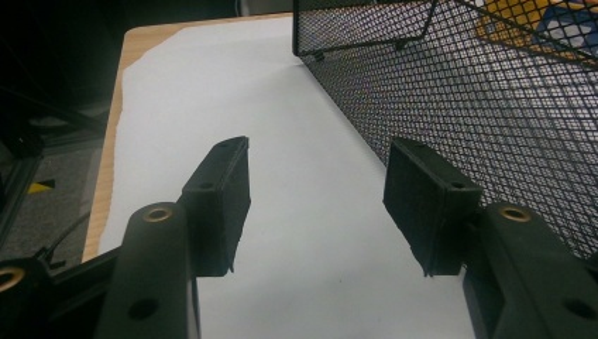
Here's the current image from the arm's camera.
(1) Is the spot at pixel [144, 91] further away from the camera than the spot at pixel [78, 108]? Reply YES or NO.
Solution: NO
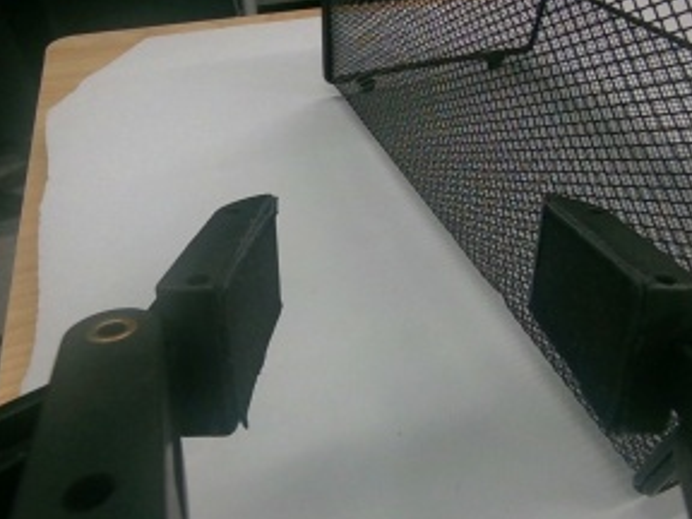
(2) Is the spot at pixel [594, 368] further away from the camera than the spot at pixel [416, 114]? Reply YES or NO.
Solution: NO
